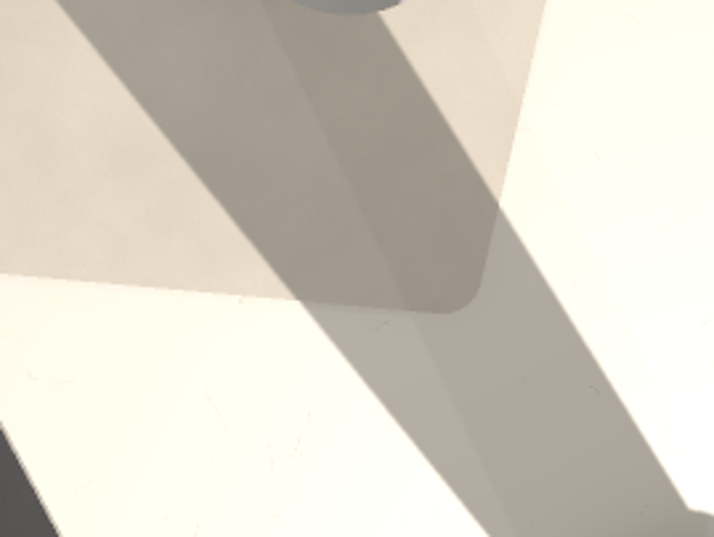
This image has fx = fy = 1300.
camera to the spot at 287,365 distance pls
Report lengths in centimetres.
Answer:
The spot at 287,365 sits about 45.9 centimetres away.
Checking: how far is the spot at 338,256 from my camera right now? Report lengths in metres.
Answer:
Looks like 0.444 metres.
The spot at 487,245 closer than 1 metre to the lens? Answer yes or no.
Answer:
Yes.
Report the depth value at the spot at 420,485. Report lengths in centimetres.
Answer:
Depth: 48.6 centimetres.
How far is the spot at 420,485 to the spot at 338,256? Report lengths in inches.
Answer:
My estimate is 3.9 inches.
